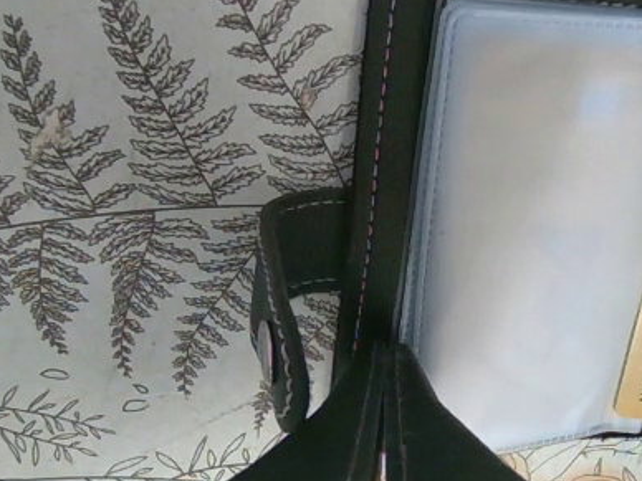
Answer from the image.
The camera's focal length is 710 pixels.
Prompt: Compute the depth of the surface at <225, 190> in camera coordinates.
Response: 13.5 centimeters.

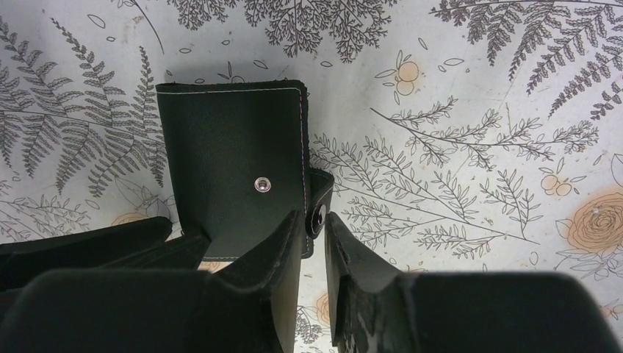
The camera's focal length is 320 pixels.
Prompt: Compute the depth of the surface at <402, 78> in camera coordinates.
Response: 15.9 centimeters.

